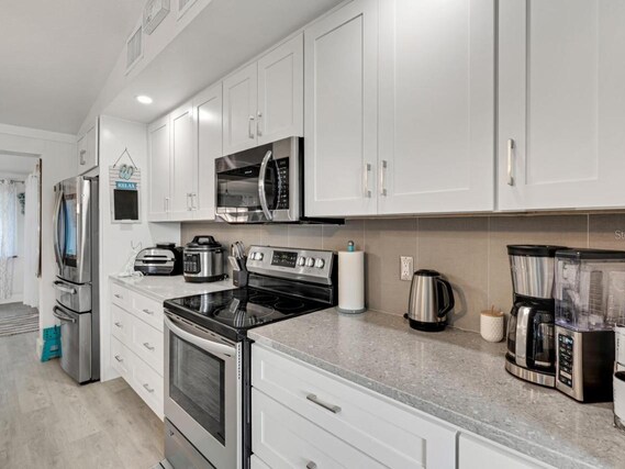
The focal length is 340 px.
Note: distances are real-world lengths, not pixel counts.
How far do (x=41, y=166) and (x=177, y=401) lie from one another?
3274 mm

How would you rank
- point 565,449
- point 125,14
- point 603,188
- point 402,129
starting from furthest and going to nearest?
point 125,14 → point 402,129 → point 603,188 → point 565,449

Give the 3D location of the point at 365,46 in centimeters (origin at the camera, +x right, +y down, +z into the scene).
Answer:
(21, -74, 133)

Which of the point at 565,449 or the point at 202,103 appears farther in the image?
the point at 202,103

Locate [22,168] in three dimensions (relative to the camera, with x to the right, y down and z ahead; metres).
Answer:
(-4.36, -0.99, 5.11)

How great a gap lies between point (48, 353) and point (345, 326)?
3601mm

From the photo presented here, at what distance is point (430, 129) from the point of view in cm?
113

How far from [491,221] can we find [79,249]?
307cm

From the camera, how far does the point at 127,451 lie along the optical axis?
6.69 ft

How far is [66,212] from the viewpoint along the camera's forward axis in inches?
121

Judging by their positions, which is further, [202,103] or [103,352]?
[103,352]

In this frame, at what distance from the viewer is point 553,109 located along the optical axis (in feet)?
2.87

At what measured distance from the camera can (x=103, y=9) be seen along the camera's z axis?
2263mm

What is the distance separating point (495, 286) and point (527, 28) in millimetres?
847

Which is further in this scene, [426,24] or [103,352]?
[103,352]

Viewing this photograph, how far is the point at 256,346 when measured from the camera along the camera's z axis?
1356 mm

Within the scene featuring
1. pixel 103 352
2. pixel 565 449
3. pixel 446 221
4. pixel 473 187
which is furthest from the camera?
pixel 103 352

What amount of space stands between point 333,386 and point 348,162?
0.86m

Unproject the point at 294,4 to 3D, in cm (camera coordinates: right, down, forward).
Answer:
(-8, -100, 147)

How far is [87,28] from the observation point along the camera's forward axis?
2.41 metres

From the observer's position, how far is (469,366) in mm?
1008

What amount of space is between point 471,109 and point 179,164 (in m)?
2.24

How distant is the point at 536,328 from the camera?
35.5 inches
